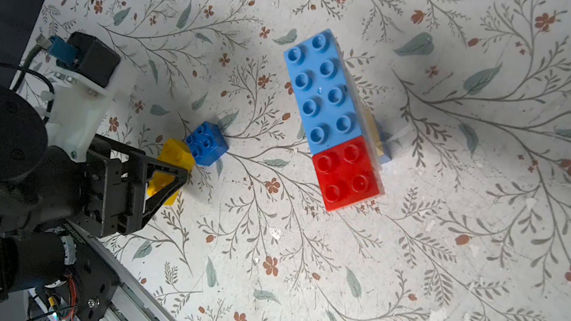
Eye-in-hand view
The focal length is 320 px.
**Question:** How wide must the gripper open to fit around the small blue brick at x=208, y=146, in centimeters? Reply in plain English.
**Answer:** Best guess: 3.5 cm.

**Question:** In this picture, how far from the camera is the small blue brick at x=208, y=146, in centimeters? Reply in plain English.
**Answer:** 32.5 cm or so.

